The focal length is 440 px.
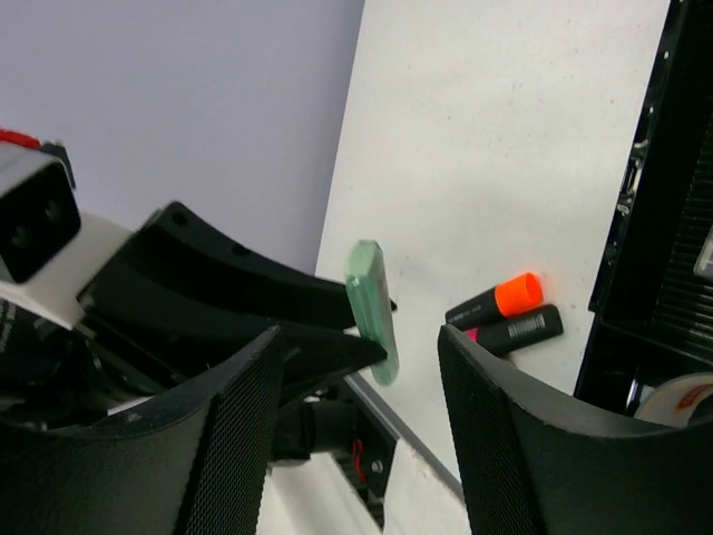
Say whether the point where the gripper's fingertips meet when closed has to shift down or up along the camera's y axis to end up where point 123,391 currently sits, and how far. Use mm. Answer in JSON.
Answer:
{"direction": "down", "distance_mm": 45}

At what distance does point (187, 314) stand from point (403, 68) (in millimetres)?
467

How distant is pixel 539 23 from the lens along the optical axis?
0.355 meters

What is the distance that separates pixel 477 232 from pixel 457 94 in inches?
5.98

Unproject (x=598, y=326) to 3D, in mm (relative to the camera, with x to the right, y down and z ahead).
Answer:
(126, 28, 235)

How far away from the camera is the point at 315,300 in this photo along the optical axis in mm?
214

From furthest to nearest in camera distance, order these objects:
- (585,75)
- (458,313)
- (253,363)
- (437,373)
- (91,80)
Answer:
(91,80)
(437,373)
(458,313)
(585,75)
(253,363)

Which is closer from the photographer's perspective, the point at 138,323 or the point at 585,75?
the point at 138,323

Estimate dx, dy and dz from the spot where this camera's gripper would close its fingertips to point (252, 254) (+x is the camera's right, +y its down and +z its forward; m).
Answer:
(-0.055, -0.028, 0.069)

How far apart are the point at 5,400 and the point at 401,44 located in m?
0.539

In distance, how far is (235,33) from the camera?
642mm

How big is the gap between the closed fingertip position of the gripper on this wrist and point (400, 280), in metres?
0.360

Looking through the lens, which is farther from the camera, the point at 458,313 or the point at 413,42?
the point at 413,42

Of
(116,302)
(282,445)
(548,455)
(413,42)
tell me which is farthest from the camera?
(413,42)

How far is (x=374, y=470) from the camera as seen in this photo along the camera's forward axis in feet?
1.612

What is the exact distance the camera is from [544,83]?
34.6cm

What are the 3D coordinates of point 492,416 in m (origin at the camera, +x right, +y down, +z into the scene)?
(0.026, 0.029, 0.089)

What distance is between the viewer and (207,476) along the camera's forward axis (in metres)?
0.078

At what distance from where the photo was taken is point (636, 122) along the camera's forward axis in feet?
0.910

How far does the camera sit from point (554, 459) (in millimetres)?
61

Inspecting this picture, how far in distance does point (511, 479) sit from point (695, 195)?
0.237 metres

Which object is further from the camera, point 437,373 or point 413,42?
point 413,42

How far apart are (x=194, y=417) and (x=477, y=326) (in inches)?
12.78

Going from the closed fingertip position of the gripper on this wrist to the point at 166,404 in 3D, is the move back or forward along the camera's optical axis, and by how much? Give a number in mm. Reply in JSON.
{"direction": "back", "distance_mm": 64}

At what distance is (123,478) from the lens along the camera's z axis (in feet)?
0.170

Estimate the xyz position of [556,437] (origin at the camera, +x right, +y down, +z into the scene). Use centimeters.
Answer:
(2.7, 2.3, 6.1)

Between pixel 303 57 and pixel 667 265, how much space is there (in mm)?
620
